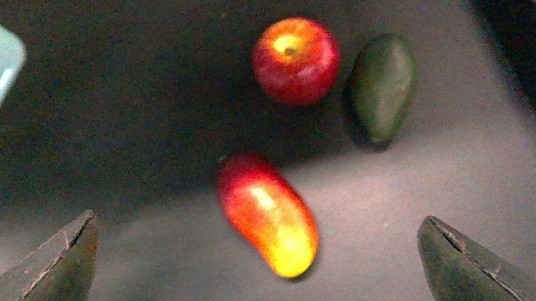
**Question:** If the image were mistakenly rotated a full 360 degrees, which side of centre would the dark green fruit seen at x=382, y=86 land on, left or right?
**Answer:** right

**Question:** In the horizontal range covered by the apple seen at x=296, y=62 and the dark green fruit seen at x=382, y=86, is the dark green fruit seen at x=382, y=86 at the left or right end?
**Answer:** right

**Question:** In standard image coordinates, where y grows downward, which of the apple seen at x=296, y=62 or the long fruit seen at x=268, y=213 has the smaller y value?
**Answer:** the apple

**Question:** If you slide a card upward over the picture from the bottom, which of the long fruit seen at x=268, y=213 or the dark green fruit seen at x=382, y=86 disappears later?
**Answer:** the dark green fruit

